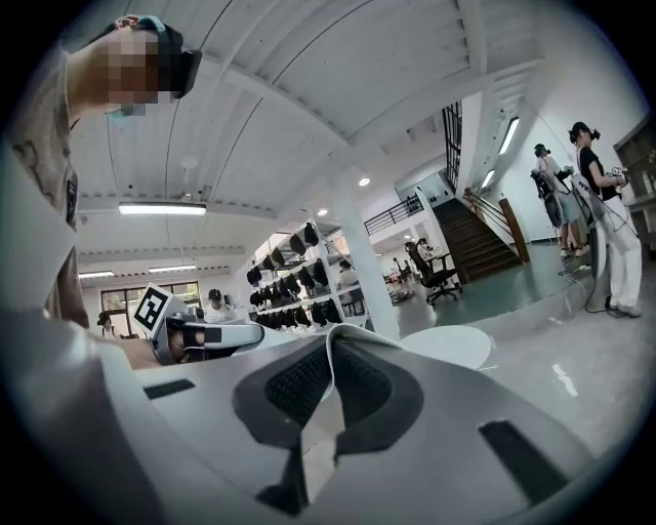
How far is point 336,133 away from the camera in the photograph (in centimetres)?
156.3

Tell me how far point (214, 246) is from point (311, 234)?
354.0 cm

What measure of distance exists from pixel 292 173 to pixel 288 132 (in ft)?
2.39

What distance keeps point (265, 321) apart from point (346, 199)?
224.7 centimetres

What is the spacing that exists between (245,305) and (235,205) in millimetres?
4034

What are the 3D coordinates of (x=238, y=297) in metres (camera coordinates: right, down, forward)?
(-3.395, 1.339, 5.126)

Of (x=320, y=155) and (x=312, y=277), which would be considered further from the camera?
(x=320, y=155)

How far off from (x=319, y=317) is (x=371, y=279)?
2.461 ft

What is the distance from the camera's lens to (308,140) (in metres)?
1.72

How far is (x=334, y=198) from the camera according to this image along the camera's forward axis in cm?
203.5

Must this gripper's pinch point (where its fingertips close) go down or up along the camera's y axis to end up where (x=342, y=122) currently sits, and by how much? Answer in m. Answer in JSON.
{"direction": "up", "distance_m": 1.780}

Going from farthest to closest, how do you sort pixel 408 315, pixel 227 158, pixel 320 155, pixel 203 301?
pixel 203 301, pixel 408 315, pixel 320 155, pixel 227 158

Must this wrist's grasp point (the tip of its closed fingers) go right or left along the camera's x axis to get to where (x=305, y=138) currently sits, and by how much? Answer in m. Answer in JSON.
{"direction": "left", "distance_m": 0.317}

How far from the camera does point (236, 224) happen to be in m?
3.05

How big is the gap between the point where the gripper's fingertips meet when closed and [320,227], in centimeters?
189.6

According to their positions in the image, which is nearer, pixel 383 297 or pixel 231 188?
pixel 383 297

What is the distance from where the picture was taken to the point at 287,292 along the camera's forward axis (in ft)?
6.67

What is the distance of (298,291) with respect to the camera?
188.1 centimetres

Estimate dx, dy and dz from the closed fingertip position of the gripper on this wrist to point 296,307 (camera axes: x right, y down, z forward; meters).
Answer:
(-0.427, 0.524, 1.784)

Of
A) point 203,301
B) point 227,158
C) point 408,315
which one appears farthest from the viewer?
point 203,301

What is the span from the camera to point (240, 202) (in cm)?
243.9

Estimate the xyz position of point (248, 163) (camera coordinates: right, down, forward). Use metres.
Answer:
(-1.114, -1.318, 1.755)

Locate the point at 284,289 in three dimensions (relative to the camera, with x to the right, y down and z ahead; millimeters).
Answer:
(-628, 381, 2021)

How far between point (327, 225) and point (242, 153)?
1.44 metres

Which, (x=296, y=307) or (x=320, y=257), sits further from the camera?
(x=296, y=307)

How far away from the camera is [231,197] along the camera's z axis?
222.9cm

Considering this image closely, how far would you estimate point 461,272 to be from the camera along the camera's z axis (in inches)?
101.50
